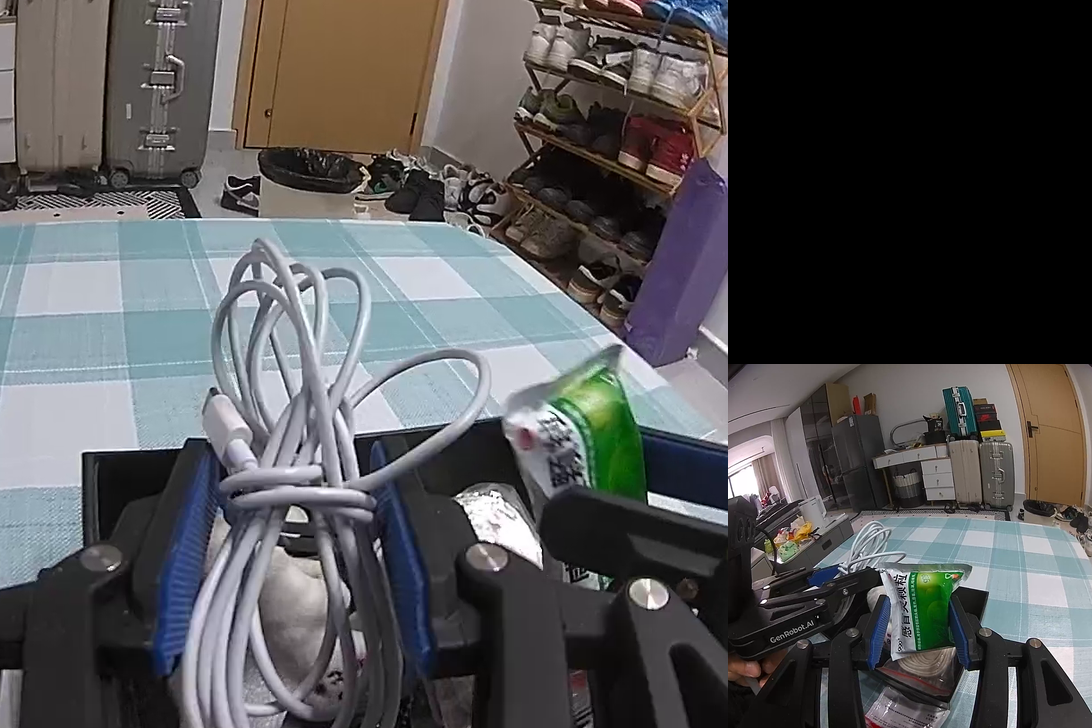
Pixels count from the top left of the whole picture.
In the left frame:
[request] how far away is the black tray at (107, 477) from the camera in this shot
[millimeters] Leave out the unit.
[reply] 152
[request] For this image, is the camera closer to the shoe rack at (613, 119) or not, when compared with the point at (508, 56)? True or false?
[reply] True.
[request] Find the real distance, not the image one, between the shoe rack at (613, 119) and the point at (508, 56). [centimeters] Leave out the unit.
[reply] 78.0
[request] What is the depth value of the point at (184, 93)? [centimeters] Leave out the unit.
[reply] 152.1
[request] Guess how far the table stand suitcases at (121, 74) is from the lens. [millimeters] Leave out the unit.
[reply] 1408
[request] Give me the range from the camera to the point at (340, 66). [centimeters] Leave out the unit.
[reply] 214.4
